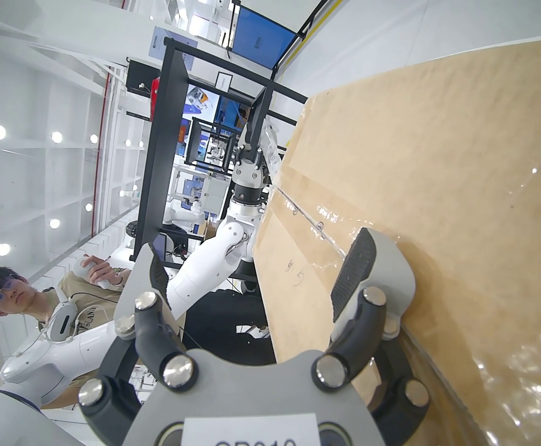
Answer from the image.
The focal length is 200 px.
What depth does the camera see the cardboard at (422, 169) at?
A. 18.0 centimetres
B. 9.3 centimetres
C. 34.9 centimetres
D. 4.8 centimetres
B
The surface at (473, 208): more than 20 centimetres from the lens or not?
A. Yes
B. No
B
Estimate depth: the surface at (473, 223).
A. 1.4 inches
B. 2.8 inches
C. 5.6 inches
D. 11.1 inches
B
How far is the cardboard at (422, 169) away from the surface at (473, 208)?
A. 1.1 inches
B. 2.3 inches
A
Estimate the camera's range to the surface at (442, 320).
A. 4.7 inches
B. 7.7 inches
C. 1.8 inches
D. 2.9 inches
D
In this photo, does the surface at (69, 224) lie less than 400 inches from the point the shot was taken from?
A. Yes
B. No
A
